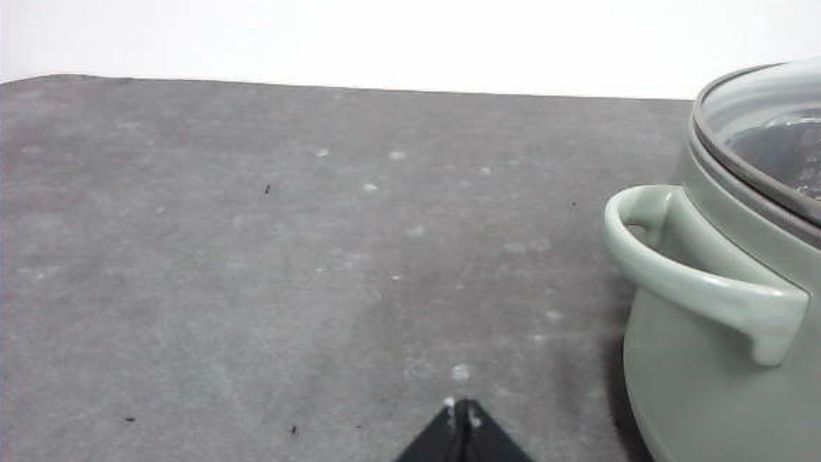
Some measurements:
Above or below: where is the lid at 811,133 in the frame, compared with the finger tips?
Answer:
The lid at 811,133 appears above the finger tips in the frame.
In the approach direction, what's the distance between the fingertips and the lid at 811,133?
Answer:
About 19 cm, forward only.
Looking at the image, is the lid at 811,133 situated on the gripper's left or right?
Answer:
My answer: right.
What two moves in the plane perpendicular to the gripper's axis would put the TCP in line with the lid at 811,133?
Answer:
Go 16 cm right and 4 cm up.
